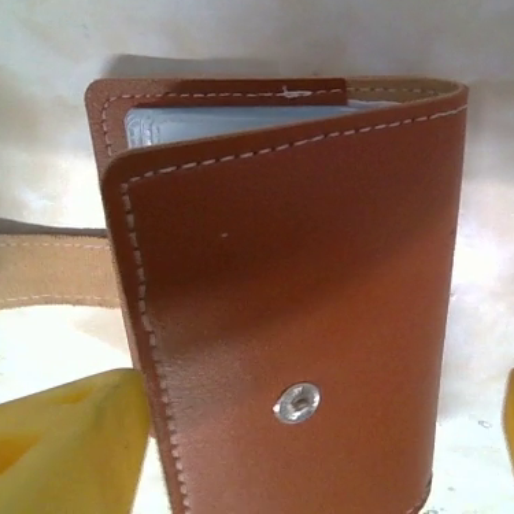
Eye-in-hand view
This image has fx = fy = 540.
how much further does the gripper need to advance to be level with the metal snap at pixel (296, 405)
Tell me briefly.
=> 0.6 cm ahead.
In the wrist camera image, what side-to-side and up-down translation aligns the tool tip with the metal snap at pixel (296, 405)? Tell me briefly.
=> Jog 0.6 cm left and 0.9 cm down.
